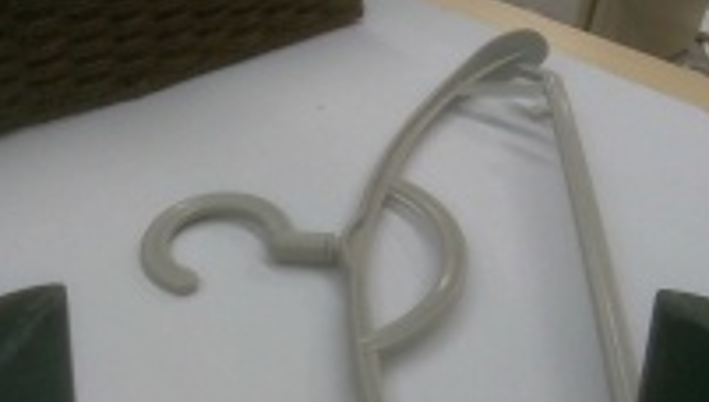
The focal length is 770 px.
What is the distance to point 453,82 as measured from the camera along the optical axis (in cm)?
44.1

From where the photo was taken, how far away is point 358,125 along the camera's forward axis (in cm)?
42.2

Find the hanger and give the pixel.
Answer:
(386,290)

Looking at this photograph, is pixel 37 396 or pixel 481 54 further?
pixel 481 54

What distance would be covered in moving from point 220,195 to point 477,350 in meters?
0.14

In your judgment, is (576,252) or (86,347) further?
(576,252)

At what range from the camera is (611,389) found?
0.886 ft

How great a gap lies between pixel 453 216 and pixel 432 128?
0.269 ft

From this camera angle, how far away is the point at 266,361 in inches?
10.67

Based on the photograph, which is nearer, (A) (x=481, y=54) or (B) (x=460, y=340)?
(B) (x=460, y=340)

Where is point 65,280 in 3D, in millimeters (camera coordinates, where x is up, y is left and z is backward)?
(-32, 117, -300)

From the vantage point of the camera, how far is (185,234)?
0.33 meters

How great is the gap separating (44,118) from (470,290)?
241mm

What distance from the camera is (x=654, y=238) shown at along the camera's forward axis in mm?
353

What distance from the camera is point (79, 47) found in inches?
15.62

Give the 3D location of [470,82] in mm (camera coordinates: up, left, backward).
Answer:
(65, -64, -448)

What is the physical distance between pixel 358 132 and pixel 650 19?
187.0 cm

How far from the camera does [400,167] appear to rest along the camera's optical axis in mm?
378
